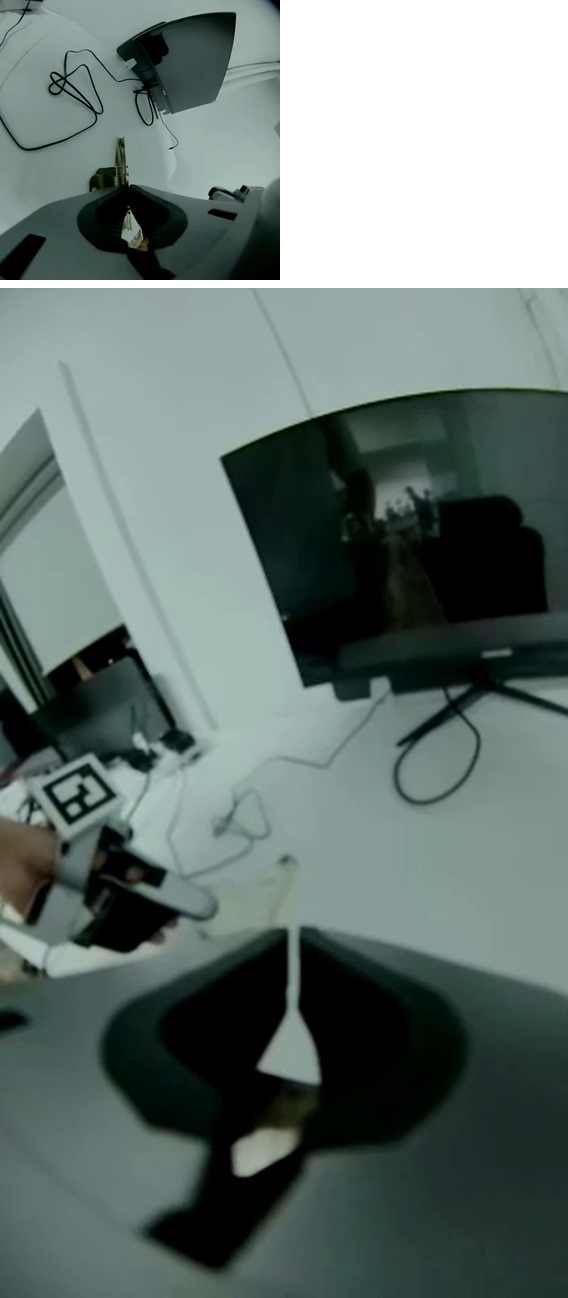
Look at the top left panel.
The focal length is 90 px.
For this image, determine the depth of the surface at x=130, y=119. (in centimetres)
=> 24.8 cm
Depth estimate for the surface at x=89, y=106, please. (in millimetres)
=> 126 mm
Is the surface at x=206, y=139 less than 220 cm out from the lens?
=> yep
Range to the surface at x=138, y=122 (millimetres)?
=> 288 mm
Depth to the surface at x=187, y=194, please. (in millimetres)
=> 1008 mm
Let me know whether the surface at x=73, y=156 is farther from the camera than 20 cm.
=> nope
